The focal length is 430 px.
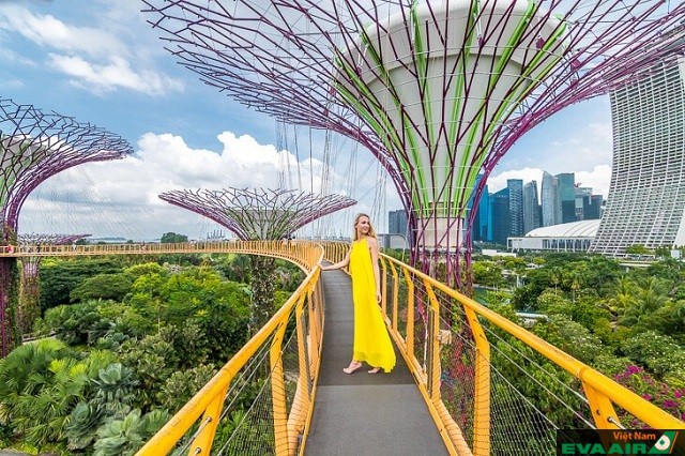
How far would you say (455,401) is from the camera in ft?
10.5

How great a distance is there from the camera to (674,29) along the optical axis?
809cm

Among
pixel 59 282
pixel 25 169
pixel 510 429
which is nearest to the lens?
pixel 510 429

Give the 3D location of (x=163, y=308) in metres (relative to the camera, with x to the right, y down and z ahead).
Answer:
(-9.55, 4.30, 22.83)

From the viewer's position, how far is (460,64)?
894 cm

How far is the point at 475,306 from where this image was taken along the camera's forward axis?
2.59 m

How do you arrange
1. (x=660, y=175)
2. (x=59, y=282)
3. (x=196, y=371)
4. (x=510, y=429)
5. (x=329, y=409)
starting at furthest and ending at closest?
(x=660, y=175) → (x=59, y=282) → (x=196, y=371) → (x=329, y=409) → (x=510, y=429)

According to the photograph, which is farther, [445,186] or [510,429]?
[445,186]

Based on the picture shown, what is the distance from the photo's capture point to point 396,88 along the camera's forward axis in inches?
374

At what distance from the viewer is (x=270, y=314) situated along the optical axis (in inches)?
837

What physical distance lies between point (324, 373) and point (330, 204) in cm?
2963

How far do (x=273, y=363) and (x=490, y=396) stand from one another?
48.8 inches

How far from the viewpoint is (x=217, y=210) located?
3180cm

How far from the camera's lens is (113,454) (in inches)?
359

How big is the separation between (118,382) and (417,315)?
10455 millimetres

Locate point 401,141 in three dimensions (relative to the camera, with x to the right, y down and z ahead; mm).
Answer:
(1276, -1850, 9203)

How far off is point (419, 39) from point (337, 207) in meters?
26.2

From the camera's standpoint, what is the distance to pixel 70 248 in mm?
31734

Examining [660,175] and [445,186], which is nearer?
[445,186]

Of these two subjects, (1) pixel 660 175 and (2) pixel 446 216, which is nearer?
(2) pixel 446 216

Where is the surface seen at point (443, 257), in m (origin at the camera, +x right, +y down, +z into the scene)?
(2.12, 0.62, 8.98)

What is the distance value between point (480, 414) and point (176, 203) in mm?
33285

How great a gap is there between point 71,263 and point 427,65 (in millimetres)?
44144
